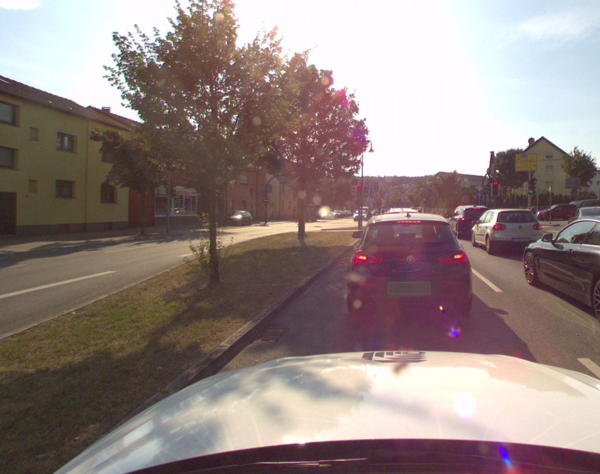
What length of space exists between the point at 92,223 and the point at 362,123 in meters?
20.2

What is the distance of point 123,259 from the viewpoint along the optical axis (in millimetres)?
13821

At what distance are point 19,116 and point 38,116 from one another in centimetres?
112

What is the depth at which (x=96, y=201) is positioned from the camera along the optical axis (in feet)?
94.4

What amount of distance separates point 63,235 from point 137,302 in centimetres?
2142

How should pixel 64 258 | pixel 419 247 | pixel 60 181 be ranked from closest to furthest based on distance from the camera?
pixel 419 247, pixel 64 258, pixel 60 181

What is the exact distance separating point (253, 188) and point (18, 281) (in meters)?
44.9

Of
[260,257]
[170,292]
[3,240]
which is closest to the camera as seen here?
[170,292]

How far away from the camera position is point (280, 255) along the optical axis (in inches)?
495

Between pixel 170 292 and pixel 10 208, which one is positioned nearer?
pixel 170 292

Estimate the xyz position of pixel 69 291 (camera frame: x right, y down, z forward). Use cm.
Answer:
(-414, 96, 862)

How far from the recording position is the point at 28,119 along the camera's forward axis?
23803 mm

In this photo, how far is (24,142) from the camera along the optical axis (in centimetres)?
2365

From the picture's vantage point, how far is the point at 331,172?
1654 centimetres

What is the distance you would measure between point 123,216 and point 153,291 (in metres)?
25.8

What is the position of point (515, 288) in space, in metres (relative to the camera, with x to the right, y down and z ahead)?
(3.94, 0.97, 6.44)

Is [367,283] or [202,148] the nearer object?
[367,283]

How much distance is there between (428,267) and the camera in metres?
4.74

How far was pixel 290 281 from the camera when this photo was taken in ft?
25.7

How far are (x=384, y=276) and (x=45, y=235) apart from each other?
80.9 feet

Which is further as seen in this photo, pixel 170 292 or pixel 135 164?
pixel 135 164

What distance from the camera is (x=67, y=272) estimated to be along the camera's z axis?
38.3 ft

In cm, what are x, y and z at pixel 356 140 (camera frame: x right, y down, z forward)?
(258, -419, 1658)
